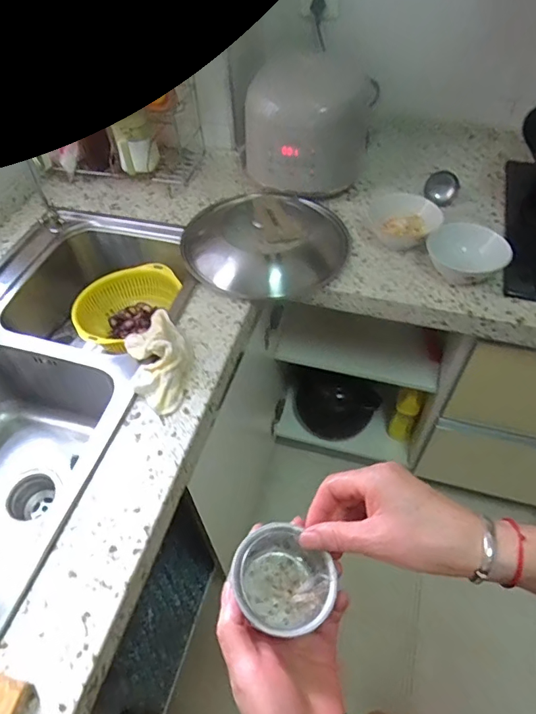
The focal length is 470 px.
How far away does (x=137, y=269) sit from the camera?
0.944 m

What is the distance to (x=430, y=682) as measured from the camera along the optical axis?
1.163m

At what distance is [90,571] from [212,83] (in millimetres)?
913

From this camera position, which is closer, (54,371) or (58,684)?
(58,684)

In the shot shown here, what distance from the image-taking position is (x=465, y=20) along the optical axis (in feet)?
3.549

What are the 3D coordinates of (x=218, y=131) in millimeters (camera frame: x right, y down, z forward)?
(-107, -494, 1029)

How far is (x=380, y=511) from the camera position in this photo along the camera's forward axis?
0.323 metres

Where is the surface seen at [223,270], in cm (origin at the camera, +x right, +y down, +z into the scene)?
(-8.5, -16.5, 89.4)

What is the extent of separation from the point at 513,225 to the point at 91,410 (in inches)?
37.42

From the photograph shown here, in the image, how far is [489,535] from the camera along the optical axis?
1.013ft

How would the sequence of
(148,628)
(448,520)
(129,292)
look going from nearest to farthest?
(448,520), (129,292), (148,628)

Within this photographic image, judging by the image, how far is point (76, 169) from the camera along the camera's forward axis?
3.378 feet

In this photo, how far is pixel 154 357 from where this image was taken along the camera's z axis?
28.81 inches

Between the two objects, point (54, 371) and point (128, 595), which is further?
point (54, 371)

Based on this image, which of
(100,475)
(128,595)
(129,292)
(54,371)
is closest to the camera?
(128,595)

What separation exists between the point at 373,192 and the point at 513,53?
42.8 cm

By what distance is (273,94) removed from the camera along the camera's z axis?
905mm

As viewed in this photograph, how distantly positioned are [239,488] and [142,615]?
0.419 meters

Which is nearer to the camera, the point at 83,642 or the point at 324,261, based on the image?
the point at 83,642

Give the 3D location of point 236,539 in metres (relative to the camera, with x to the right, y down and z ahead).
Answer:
(-0.090, 0.527, 1.356)

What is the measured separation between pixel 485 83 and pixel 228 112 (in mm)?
628

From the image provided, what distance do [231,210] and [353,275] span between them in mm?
285

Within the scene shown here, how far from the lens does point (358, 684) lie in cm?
128.5
